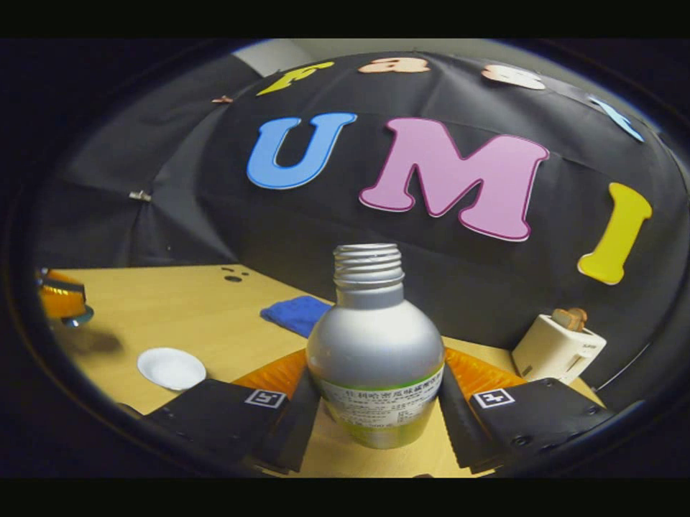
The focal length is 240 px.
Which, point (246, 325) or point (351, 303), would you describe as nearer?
point (351, 303)

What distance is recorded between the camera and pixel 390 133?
0.433 m

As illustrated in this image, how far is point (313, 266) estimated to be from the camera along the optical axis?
1.972ft

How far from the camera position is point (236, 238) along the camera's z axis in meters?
0.634

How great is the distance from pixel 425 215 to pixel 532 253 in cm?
26.2

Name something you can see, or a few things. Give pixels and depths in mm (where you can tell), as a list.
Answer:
- water bottle (376, 352)
- white dish (170, 368)
- white toaster (557, 350): 260 mm

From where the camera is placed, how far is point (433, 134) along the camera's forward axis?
1.306ft

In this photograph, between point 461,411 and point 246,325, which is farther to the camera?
point 246,325

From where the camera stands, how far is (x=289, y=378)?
9.8cm

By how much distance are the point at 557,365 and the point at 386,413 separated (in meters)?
0.455

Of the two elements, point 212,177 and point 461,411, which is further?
point 212,177

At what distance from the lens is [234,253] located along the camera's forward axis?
0.661 meters

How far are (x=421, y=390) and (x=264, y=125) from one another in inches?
27.08

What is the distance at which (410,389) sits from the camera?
0.257 feet

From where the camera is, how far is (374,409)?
0.263 ft

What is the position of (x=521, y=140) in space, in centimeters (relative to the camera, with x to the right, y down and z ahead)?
(37.0, -30.7, 31.9)

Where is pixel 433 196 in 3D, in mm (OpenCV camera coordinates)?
(179, -150, 432)
